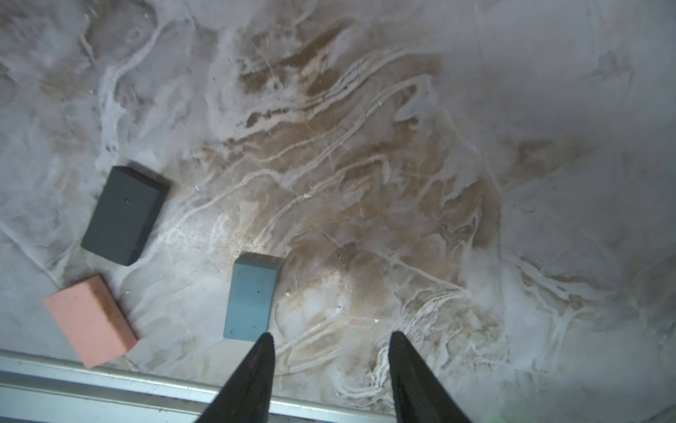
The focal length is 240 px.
What size is the pink eraser near <83, 307> along its longest edge?
Answer: 44 mm
Give me the width of the blue-grey eraser near <257, 268>, please.
Answer: 24 mm
i need the depth for the blue-grey eraser near <257, 268>
Answer: 135 mm
For this image, determine the depth of the dark eraser near <132, 197>.
Answer: 121 mm
